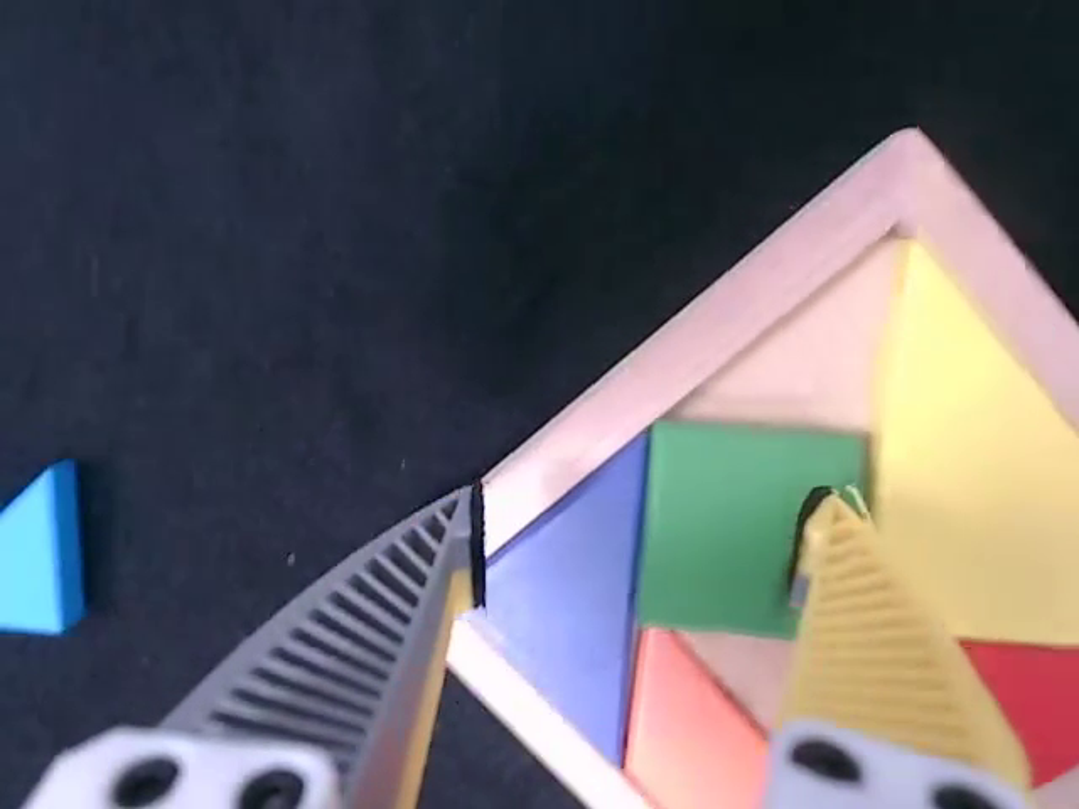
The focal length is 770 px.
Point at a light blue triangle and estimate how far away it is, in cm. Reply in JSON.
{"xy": [42, 546], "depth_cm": 14.7}
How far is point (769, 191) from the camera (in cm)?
12.3
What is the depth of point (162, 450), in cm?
14.9
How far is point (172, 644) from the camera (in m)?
0.16
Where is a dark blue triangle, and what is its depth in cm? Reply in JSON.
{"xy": [565, 582], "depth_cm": 13.9}
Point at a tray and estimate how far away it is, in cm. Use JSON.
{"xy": [759, 272], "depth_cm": 12.3}
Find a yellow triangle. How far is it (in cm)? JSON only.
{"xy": [978, 439], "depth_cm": 12.7}
